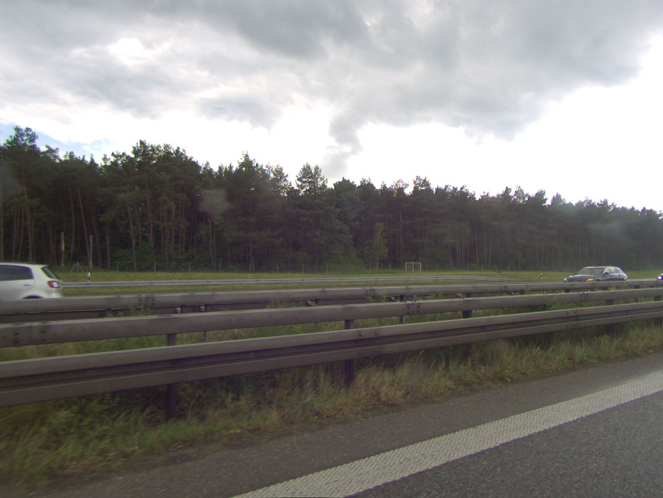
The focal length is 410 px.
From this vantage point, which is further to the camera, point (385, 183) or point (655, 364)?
point (385, 183)

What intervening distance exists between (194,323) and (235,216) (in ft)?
156

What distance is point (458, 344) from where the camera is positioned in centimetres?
564

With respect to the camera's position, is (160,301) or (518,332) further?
(518,332)

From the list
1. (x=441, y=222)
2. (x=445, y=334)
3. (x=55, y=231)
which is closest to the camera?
(x=445, y=334)

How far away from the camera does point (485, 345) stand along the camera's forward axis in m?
6.19

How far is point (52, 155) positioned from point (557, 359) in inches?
2074

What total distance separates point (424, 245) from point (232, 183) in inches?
1259

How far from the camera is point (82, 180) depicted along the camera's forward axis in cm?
4298

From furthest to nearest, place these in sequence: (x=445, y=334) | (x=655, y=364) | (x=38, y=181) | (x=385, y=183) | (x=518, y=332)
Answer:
(x=385, y=183), (x=38, y=181), (x=518, y=332), (x=655, y=364), (x=445, y=334)

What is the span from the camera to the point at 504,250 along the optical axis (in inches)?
3044

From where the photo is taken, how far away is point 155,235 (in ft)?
186

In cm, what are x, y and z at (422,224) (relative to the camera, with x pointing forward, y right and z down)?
(6617, 1442, -377)

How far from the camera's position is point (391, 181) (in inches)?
2741

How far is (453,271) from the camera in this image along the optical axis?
2109 inches

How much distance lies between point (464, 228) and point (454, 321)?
67.2 m

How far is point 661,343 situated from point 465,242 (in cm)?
7078

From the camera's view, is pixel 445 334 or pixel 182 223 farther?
pixel 182 223

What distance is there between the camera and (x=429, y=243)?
6682 centimetres

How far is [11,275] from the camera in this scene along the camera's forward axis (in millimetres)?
10470

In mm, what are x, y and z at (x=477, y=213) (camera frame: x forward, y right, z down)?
(72654, 25361, -5850)

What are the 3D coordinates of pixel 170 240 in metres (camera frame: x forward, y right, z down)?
(51.64, -20.79, -0.99)

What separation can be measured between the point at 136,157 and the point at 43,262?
3767 cm
